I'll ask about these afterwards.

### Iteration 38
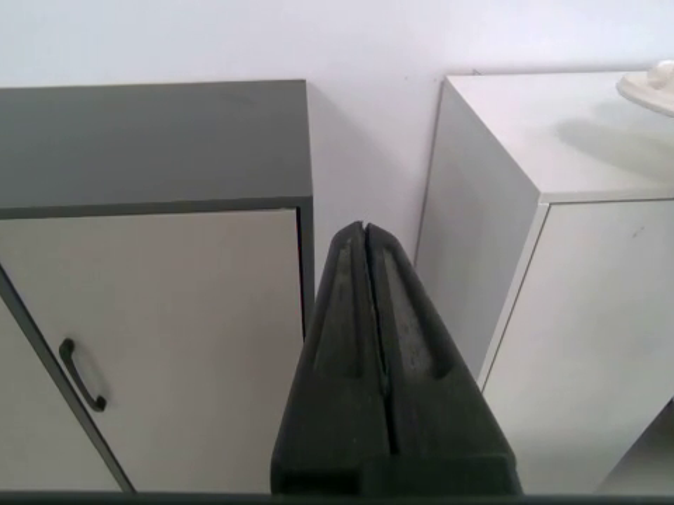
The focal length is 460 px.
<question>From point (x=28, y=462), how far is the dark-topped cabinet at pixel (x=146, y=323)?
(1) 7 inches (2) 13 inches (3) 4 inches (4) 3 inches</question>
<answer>2</answer>
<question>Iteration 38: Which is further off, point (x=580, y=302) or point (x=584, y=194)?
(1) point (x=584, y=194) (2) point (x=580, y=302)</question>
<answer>2</answer>
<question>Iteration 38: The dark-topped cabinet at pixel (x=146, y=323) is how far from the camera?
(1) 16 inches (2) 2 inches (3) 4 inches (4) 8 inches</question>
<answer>1</answer>

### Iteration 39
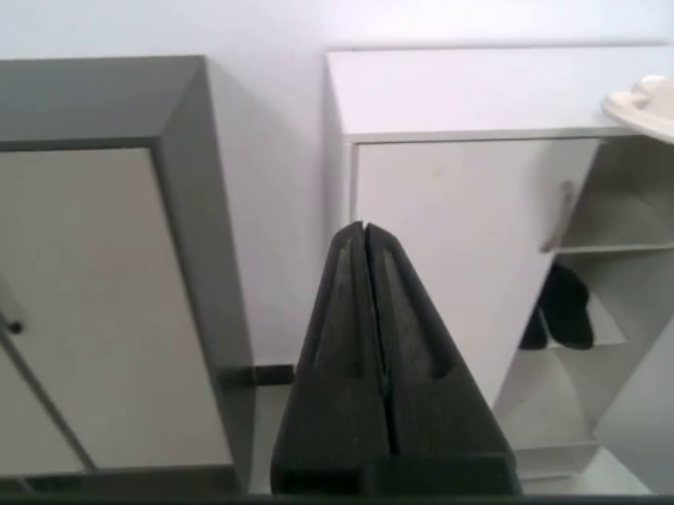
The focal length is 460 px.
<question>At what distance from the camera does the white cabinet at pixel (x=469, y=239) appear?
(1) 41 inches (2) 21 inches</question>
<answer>2</answer>
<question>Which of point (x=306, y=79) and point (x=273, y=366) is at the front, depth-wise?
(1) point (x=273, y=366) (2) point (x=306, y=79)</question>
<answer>2</answer>

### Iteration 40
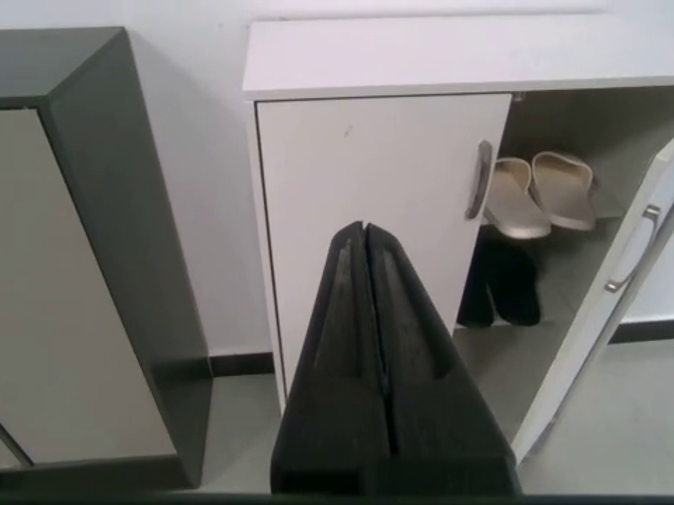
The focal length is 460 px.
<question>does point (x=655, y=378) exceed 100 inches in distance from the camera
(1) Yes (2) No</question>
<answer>2</answer>
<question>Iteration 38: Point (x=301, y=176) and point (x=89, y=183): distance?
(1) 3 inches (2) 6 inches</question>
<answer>2</answer>
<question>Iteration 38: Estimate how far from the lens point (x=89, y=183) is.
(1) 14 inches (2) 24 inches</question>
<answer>1</answer>
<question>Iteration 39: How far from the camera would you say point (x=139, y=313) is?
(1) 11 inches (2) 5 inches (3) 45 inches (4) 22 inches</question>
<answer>4</answer>
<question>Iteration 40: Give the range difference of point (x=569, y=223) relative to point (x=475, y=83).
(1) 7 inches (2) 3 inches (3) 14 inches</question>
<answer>1</answer>
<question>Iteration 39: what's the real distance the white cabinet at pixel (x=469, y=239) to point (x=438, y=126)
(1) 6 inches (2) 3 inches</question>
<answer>1</answer>
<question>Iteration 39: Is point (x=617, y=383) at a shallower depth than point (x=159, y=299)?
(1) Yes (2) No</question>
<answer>2</answer>
